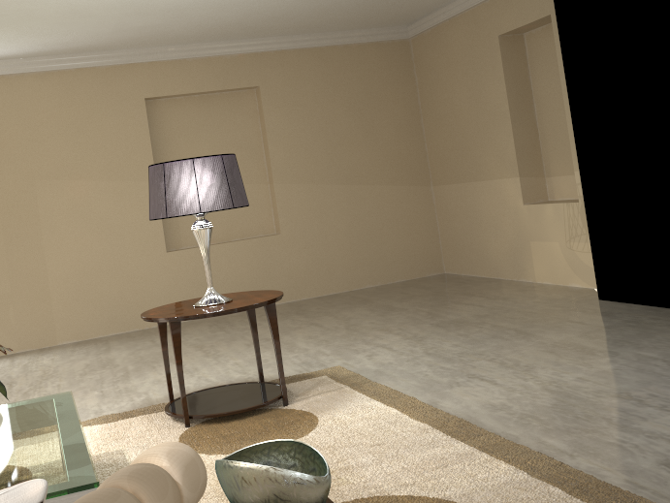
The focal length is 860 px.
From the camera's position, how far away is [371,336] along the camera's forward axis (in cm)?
547

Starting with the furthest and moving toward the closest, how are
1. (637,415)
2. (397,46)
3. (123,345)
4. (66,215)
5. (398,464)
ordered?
1. (397,46)
2. (66,215)
3. (123,345)
4. (637,415)
5. (398,464)

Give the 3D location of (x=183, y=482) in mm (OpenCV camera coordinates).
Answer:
(-266, 402, 1532)

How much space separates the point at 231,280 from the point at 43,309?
62.5 inches

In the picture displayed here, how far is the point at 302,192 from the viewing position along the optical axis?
303 inches

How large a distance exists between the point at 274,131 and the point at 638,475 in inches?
214

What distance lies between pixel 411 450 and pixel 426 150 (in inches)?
208

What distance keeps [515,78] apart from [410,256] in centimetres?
208

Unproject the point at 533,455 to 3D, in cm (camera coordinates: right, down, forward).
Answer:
(64, 66, 290)

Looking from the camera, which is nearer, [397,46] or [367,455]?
[367,455]

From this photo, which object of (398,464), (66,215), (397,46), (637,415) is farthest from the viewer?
(397,46)

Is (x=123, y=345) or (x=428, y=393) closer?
(x=428, y=393)

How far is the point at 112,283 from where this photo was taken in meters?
7.14

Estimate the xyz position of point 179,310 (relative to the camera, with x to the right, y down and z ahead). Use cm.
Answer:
(-71, 27, 395)

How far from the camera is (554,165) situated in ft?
22.0

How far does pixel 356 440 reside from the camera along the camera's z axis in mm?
3317

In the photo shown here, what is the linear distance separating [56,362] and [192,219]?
1.90 meters

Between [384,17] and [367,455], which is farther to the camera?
[384,17]

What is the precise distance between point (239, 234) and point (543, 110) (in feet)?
9.25

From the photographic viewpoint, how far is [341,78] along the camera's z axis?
7805 millimetres

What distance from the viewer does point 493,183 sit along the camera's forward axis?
23.4 feet

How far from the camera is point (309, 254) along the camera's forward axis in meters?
7.74

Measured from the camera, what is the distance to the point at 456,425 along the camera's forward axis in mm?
3331
